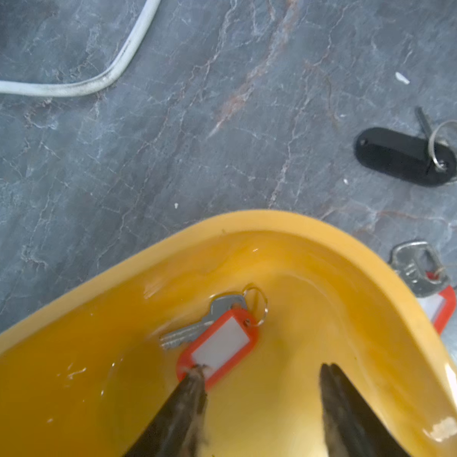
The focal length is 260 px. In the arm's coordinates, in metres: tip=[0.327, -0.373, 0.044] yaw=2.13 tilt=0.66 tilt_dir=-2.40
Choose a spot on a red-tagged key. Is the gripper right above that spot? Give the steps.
Red-tagged key: at (220, 344)
Spot straight below the gripper: (272, 351)
Error right in the image ≈ -0.026 m
Error up in the image ≈ 0.003 m
Image right, in the arm's axes = (cos(yaw), sin(yaw)) = (cos(2.13), sin(2.13)) = (-0.531, 0.848)
Image up, in the arm's axes = (-sin(yaw), cos(yaw)) = (-0.848, -0.531)
Move = error right * image right + error up * image up = -0.026 * (-0.531, 0.848) + 0.003 * (-0.848, -0.531) = (0.011, -0.024) m
New position = tip + move = (0.327, -0.373) + (0.011, -0.024) = (0.338, -0.397) m
Length of the move = sqrt(0.011^2 + (-0.024)^2) = 0.026 m
Lined up (within 0.02 m)? 0.026 >= 0.02, so no
